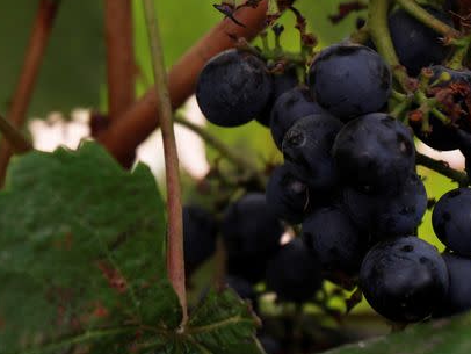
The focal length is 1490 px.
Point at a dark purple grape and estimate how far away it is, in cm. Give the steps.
Pixel: (250, 236)
Edges: (247, 279), (253, 193)
Size in pixels = √((253 - 247)² + (279 - 193)²) = 86 px
Actual size ≈ 1.7 cm
Depth = focal length × actual size / size in pixels = 1490 × 1.7 / 86 = 29.5 cm
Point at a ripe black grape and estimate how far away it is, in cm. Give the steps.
Pixel: (404, 279)
Edges: (363, 265), (446, 293)
Size in pixels = √((446 - 363)² + (293 - 265)²) = 88 px
Actual size ≈ 1.3 cm
Depth = focal length × actual size / size in pixels = 1490 × 1.3 / 88 = 22.0 cm
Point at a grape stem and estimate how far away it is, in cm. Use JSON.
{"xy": [167, 123], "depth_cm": 25.6}
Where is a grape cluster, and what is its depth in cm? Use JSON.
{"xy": [379, 160], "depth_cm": 21.9}
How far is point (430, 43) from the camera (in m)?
0.242
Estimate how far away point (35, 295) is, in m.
0.217
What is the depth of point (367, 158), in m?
0.220
